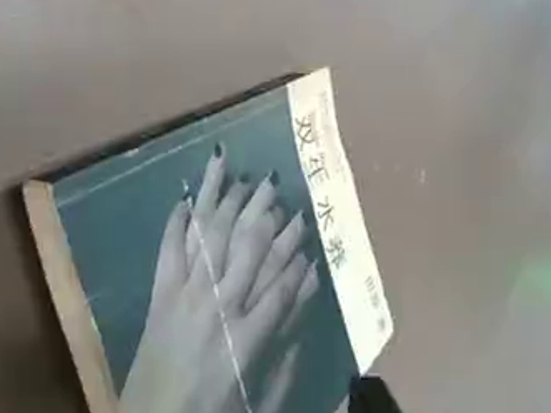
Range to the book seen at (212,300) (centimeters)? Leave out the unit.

25.8

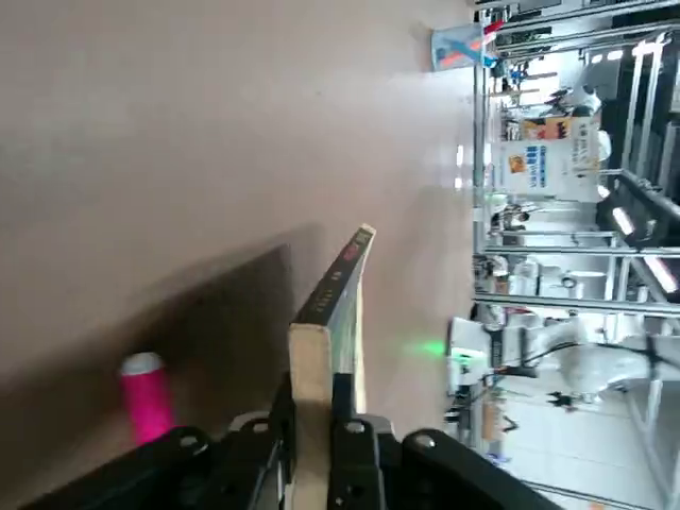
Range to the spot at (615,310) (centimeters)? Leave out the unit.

162.7

